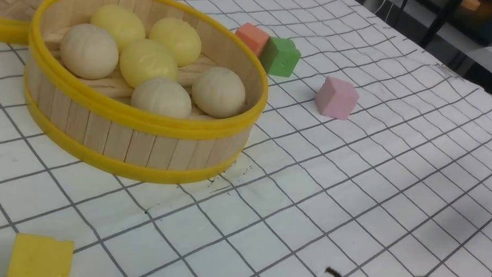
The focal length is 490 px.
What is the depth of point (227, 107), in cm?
44.7
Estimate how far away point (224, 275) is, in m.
0.36
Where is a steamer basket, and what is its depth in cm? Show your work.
Pixel: (152, 147)
Endpoints: (30, 49), (252, 123)
Span in the image = sqrt((252 - 30)**2 + (123 - 49)**2) = 234 px
Physical span ~ 19.2 cm
Depth = focal length * physical span / span in the image = 490 * 19.2 / 234 = 40.2 cm
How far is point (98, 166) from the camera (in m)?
0.40
